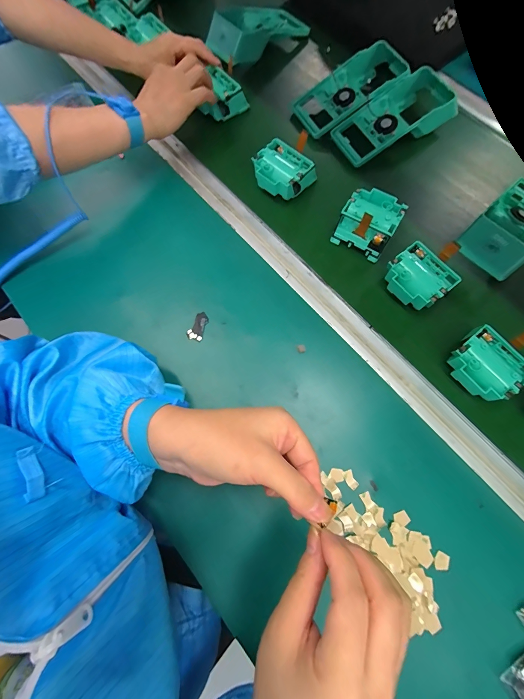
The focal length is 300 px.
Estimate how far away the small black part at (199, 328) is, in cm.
39.4
